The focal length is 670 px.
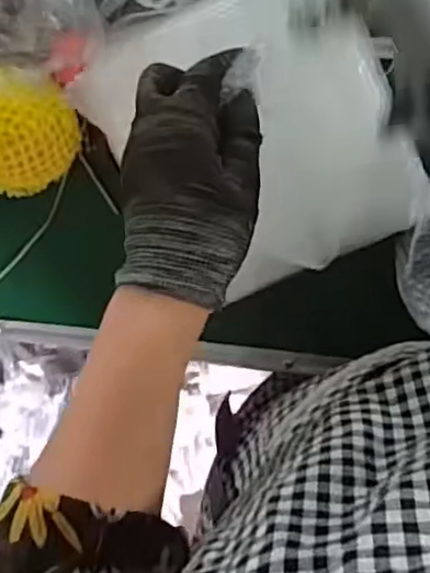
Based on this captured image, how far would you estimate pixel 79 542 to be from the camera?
31.9 cm

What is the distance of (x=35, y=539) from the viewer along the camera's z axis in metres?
0.318

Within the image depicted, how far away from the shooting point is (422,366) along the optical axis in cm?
35.0

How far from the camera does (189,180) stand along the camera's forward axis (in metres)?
0.313

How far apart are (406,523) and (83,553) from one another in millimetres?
153

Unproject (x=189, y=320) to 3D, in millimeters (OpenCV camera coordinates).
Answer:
(-11, 15, 322)

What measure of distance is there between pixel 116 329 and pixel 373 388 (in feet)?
0.445

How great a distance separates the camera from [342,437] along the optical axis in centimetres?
31.7

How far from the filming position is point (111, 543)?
33.1 centimetres

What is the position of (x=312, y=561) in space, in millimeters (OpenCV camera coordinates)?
(34, 93, 246)

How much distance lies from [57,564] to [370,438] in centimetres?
14.6

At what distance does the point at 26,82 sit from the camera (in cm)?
50.7

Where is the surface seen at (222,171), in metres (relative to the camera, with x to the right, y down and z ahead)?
(0.004, -0.056, 0.322)

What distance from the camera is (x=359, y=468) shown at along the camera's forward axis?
29.7 cm

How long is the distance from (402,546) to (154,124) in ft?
0.691

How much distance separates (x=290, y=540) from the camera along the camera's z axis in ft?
0.841

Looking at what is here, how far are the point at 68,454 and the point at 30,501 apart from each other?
0.083 feet

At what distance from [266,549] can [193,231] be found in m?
0.136
